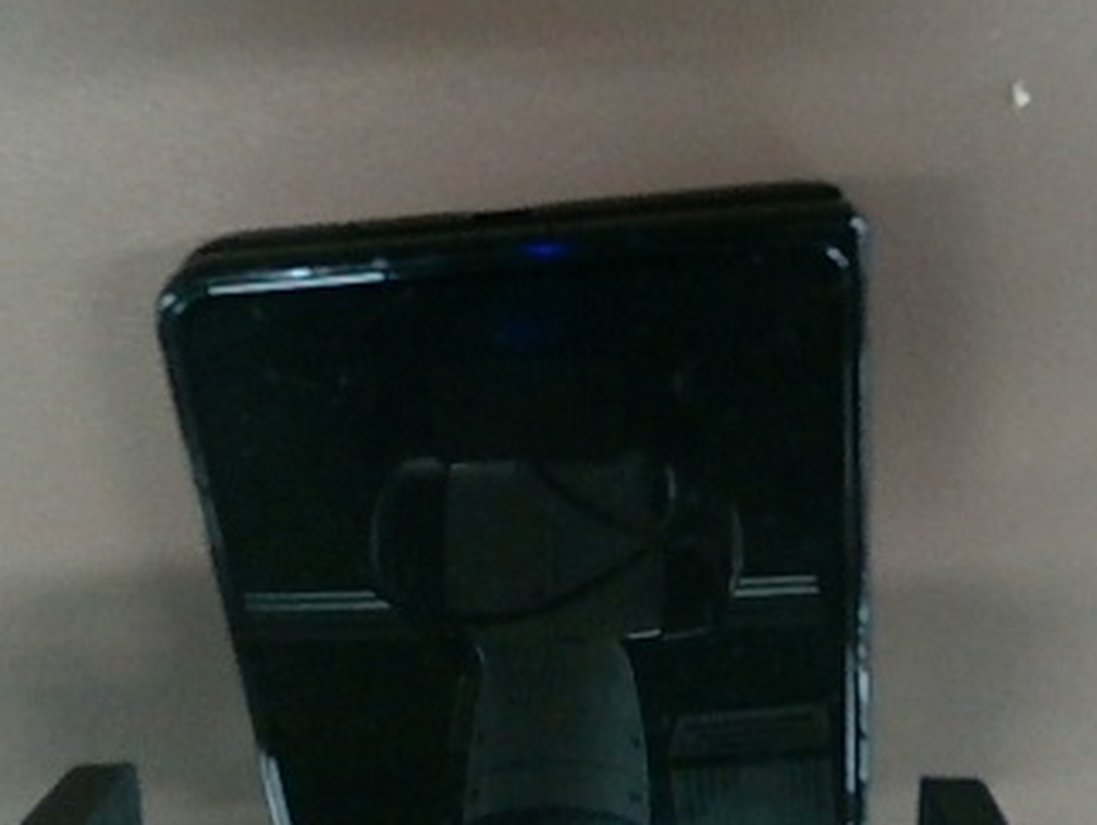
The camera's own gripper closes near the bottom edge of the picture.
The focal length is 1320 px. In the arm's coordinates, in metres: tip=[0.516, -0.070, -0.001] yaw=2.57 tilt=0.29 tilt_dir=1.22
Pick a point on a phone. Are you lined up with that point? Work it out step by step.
Phone: pixel (536, 659)
Spot straight below the gripper: (541, 805)
Gap right in the image ~ 0.000 m
Gap up in the image ~ 0.027 m
Image right, in the arm's axes = (cos(yaw), sin(yaw)) = (cos(2.57), sin(2.57)) = (-0.841, 0.541)
Image up, in the arm's axes = (-sin(yaw), cos(yaw)) = (-0.541, -0.841)
Move = gap right * image right + gap up * image up = 0.000 * (-0.841, 0.541) + 0.027 * (-0.541, -0.841) = (-0.015, -0.023) m
Target = tip + move = (0.516, -0.070) + (-0.015, -0.023) = (0.501, -0.093) m
Length of the move = sqrt((-0.015)**2 + (-0.023)**2) = 0.027 m
Lined up (within 0.02 m)? 0.027 >= 0.02, so no
